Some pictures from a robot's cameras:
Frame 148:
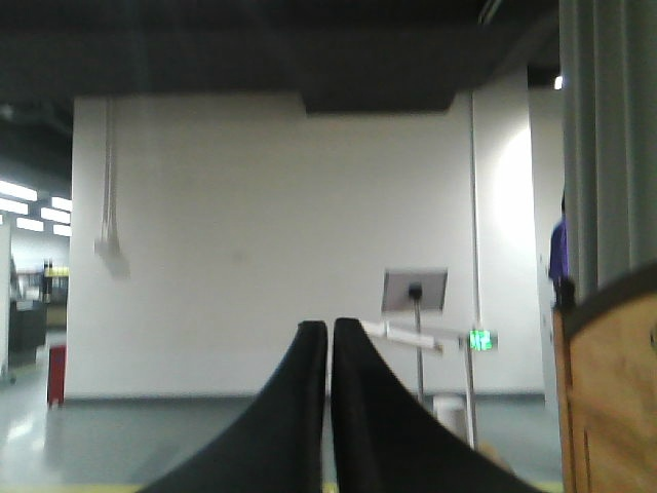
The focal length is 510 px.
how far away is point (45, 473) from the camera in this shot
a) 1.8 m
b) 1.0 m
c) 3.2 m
c
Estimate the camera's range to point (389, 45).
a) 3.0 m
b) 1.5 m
a
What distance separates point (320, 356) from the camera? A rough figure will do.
0.1 m
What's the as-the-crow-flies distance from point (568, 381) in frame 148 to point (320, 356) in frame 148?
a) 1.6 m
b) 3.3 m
a
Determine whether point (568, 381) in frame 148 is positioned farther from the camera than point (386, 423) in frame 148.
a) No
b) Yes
b
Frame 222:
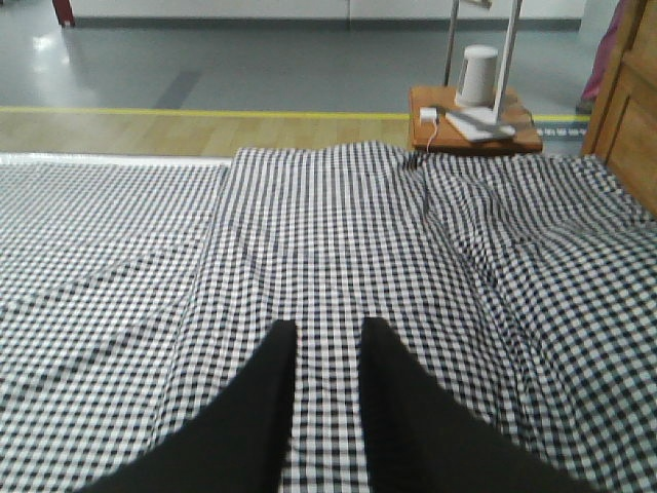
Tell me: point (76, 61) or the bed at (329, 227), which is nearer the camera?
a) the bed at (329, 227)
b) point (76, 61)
a
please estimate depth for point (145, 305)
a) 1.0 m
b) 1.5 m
a
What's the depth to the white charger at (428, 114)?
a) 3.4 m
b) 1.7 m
b
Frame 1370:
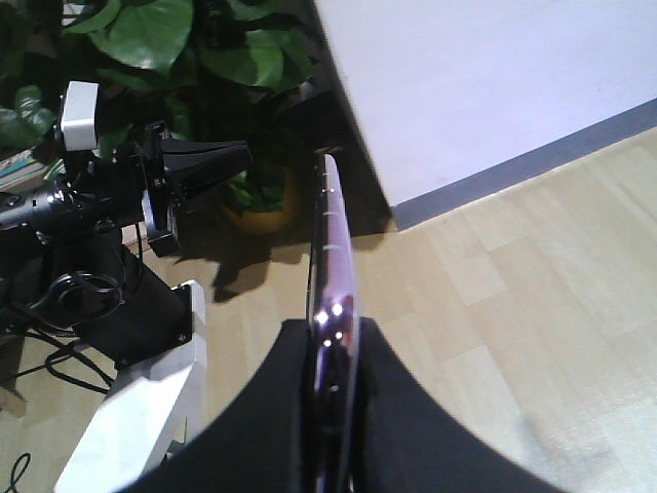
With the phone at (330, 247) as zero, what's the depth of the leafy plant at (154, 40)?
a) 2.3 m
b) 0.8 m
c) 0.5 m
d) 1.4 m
b
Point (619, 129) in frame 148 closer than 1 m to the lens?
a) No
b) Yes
a
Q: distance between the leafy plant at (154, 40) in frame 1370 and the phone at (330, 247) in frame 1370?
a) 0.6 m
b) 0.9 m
b
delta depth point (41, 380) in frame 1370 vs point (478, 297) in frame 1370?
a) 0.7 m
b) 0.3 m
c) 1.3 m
b
